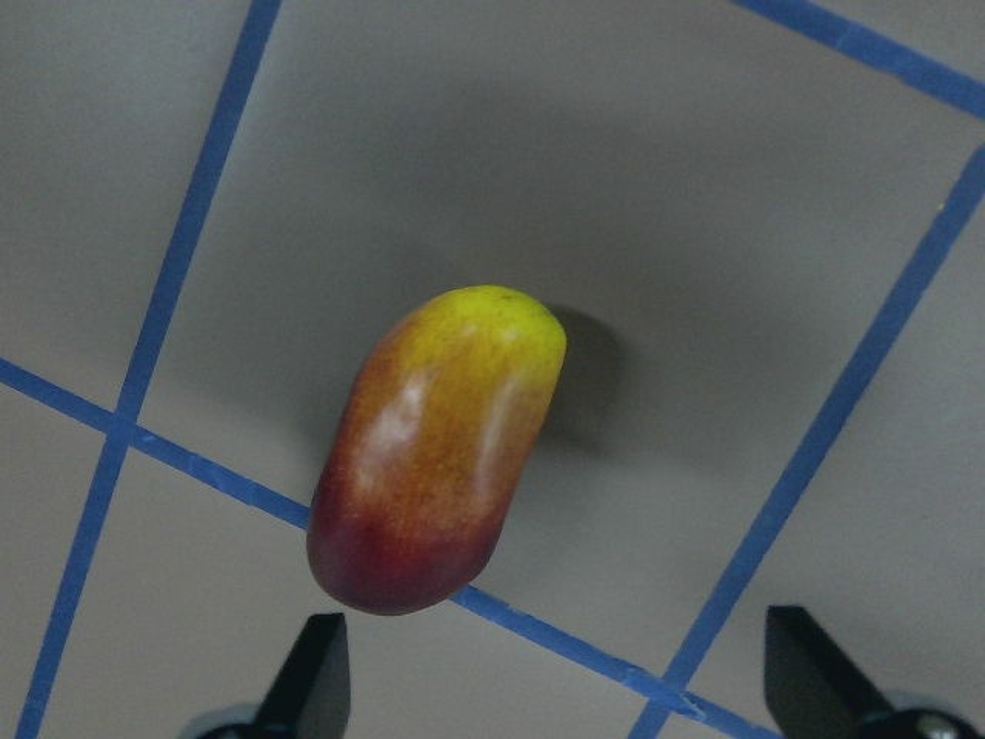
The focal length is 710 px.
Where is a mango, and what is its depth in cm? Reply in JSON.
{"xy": [450, 399], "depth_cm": 21.0}
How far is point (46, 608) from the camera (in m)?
0.305
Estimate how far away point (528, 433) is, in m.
0.224
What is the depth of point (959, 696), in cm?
26.1
